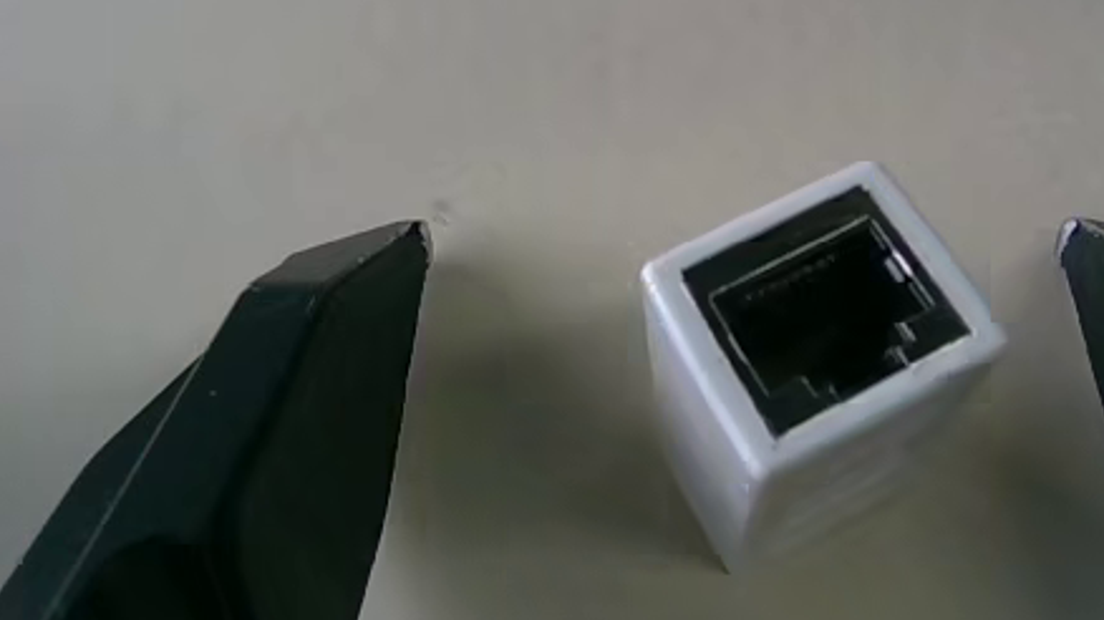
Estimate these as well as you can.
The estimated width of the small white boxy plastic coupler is 1.1 in.
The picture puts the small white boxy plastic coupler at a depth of 3.5 in.
